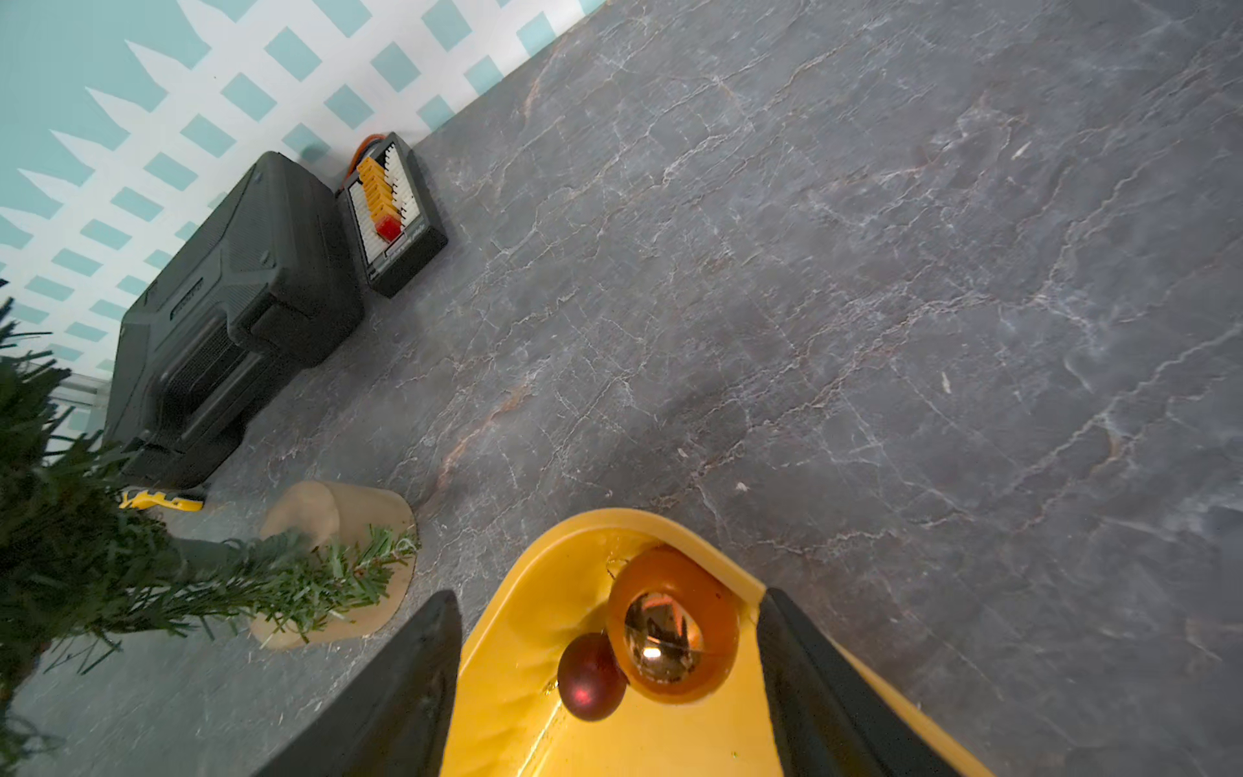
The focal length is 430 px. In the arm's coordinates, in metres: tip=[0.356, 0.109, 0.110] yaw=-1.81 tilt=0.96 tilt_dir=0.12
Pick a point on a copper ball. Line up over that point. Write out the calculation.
Copper ball: pixel (672, 625)
Where the gripper would land: (695, 610)
Gap right in the image ≈ -0.008 m
Gap up in the image ≈ -0.005 m
Image right, in the arm's axes = (cos(yaw), sin(yaw)) = (cos(-1.81), sin(-1.81)) = (-0.237, -0.972)
Image up, in the arm's axes = (-sin(yaw), cos(yaw)) = (0.972, -0.237)
Move = gap right × image right + gap up × image up = -0.008 × (-0.237, -0.972) + (-0.005) × (0.972, -0.237) = (-0.003, 0.009) m
New position = tip + move = (0.356, 0.109) + (-0.003, 0.009) = (0.353, 0.118) m
Length of the move = √((-0.003)² + 0.009²) = 0.009 m
Lined up before the move (within 0.02 m)? 0.009 < 0.02, so yes
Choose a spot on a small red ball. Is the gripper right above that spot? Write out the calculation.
Small red ball: pixel (591, 675)
Where the gripper would land: (695, 610)
Gap right in the image ≈ -0.047 m
Gap up in the image ≈ -0.023 m
Image right, in the arm's axes = (cos(yaw), sin(yaw)) = (cos(-1.81), sin(-1.81)) = (-0.237, -0.972)
Image up, in the arm's axes = (-sin(yaw), cos(yaw)) = (0.972, -0.237)
Move = gap right × image right + gap up × image up = -0.047 × (-0.237, -0.972) + (-0.023) × (0.972, -0.237) = (-0.011, 0.051) m
New position = tip + move = (0.356, 0.109) + (-0.011, 0.051) = (0.345, 0.160) m
Length of the move = √((-0.011)² + 0.051²) = 0.052 m
Lined up (within 0.02 m)? 0.052 ≥ 0.02, so no
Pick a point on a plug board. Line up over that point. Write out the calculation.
Plug board: pixel (393, 212)
Where the gripper would land: (695, 610)
Gap right in the image ≈ -0.235 m
Gap up in the image ≈ 0.262 m
Image right, in the arm's axes = (cos(yaw), sin(yaw)) = (cos(-1.81), sin(-1.81)) = (-0.237, -0.972)
Image up, in the arm's axes = (-sin(yaw), cos(yaw)) = (0.972, -0.237)
Move = gap right × image right + gap up × image up = -0.235 × (-0.237, -0.972) + 0.262 × (0.972, -0.237) = (0.310, 0.166) m
New position = tip + move = (0.356, 0.109) + (0.310, 0.166) = (0.666, 0.275) m
Length of the move = √(0.310² + 0.166²) = 0.352 m
Lined up before the move (within 0.02 m)? 0.352 ≥ 0.02, so no
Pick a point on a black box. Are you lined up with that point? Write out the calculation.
Black box: pixel (228, 316)
Where the gripper would land: (695, 610)
Gap right in the image ≈ -0.324 m
Gap up in the image ≈ 0.170 m
Image right, in the arm's axes = (cos(yaw), sin(yaw)) = (cos(-1.81), sin(-1.81)) = (-0.237, -0.972)
Image up, in the arm's axes = (-sin(yaw), cos(yaw)) = (0.972, -0.237)
Move = gap right × image right + gap up × image up = -0.324 × (-0.237, -0.972) + 0.170 × (0.972, -0.237) = (0.242, 0.275) m
New position = tip + move = (0.356, 0.109) + (0.242, 0.275) = (0.598, 0.384) m
Length of the move = √(0.242² + 0.275²) = 0.366 m
Lined up (within 0.02 m)? 0.366 ≥ 0.02, so no
